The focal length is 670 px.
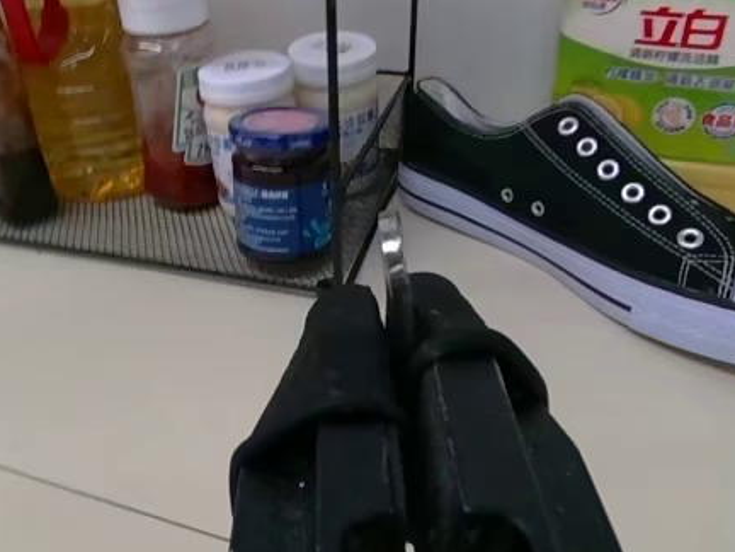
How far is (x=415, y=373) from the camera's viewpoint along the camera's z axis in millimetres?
73

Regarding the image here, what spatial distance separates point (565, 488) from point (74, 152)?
0.462m

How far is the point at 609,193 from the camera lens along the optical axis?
36.9cm

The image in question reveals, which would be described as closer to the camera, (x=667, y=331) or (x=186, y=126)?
(x=667, y=331)

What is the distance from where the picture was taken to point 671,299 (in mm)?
341

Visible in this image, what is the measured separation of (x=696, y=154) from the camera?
431mm

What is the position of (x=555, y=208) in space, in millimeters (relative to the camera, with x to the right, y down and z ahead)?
(105, -38, 386)

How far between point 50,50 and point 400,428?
17.30 inches

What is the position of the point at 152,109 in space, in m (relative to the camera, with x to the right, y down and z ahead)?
(-0.141, -0.109, 0.427)

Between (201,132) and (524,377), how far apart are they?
15.98 inches

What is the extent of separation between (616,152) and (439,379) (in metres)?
0.338

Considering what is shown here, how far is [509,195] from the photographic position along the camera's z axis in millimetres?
403

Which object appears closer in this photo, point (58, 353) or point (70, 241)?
point (58, 353)

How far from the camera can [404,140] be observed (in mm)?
467

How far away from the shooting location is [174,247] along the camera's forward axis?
42.7 cm

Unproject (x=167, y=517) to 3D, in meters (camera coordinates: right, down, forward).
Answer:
(-0.080, 0.096, 0.267)

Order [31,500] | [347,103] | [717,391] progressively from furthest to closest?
1. [347,103]
2. [717,391]
3. [31,500]

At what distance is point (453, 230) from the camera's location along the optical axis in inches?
17.71

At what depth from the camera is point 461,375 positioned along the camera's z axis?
7.0 centimetres

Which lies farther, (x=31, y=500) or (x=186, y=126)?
(x=186, y=126)

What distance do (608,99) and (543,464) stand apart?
0.414 m

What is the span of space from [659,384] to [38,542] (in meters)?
0.284

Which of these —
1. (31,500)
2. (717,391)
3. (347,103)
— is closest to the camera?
(31,500)
